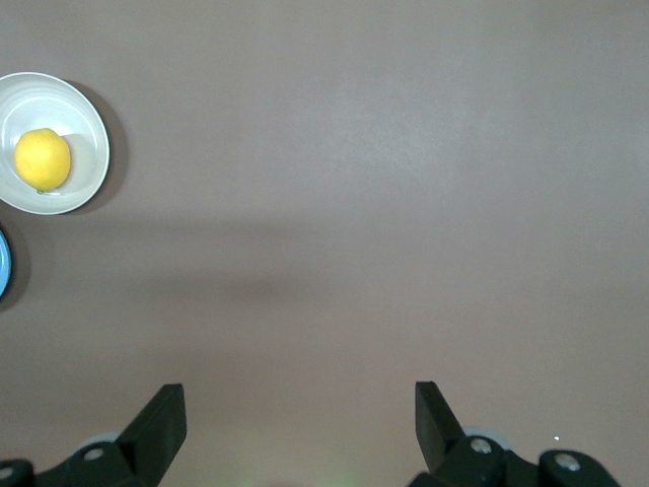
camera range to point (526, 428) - 67cm
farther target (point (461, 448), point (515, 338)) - Point (515, 338)
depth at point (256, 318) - 63cm
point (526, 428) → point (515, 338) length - 17cm
